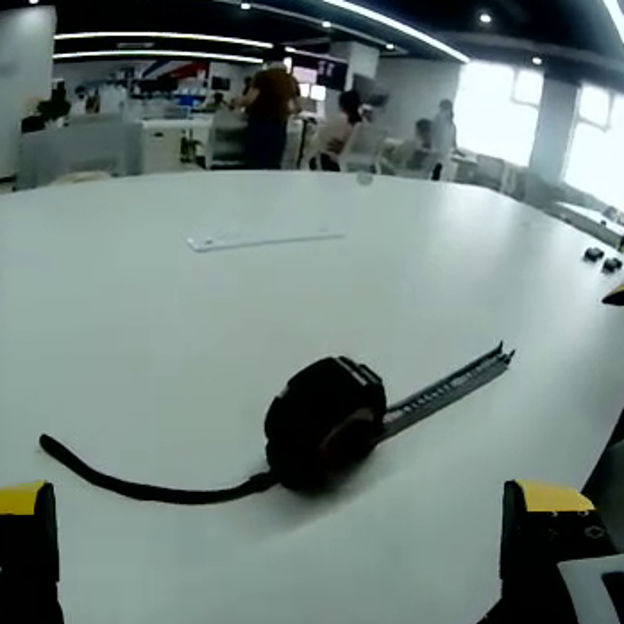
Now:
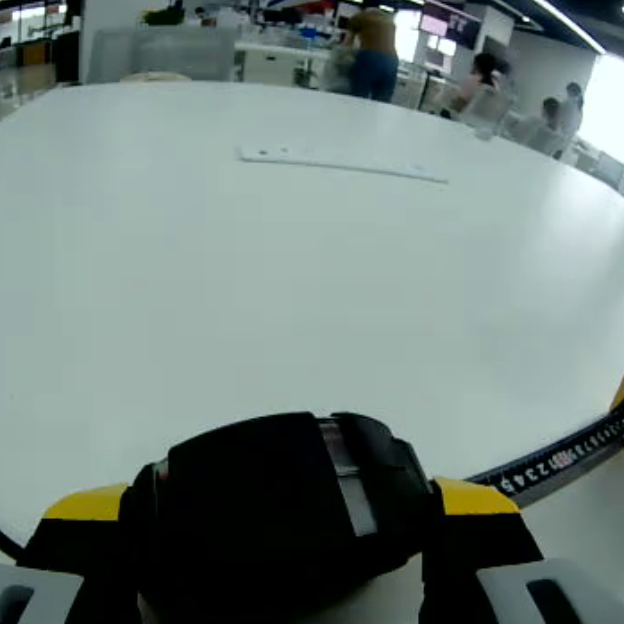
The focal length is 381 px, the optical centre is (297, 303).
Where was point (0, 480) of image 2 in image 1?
[158, 468]
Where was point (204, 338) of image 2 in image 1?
[239, 366]
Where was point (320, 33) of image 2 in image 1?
[195, 96]
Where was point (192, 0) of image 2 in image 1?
[72, 80]
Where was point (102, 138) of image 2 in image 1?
[78, 245]
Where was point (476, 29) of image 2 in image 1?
[344, 70]
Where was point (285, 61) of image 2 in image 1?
[172, 135]
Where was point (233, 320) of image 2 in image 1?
[249, 354]
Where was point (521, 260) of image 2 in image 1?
[409, 279]
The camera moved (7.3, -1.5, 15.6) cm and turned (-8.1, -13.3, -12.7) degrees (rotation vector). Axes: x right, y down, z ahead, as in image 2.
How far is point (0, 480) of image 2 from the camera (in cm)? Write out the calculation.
Same point in image 1: (158, 468)
Lens distortion: too large to triangulate
Depth ≈ 11.7 cm
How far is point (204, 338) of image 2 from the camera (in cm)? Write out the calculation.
Same point in image 1: (239, 366)
Lens distortion: small
Corrected for the turn = (239, 366) rotated by (8.1, 13.3, 12.7) degrees = (321, 307)
Disparity in x = 321 − 204 = 117 px
Pixels from centre = 321 − 297 = 24 px
Depth = (focal length × move right − pixels from centre × move ahead) / disparity = (381 × 7.3 − 24 × 15.6) / 117 = (2781.3 − 374.4) / 117 = 2406.9 / 117 = 20.6 cm
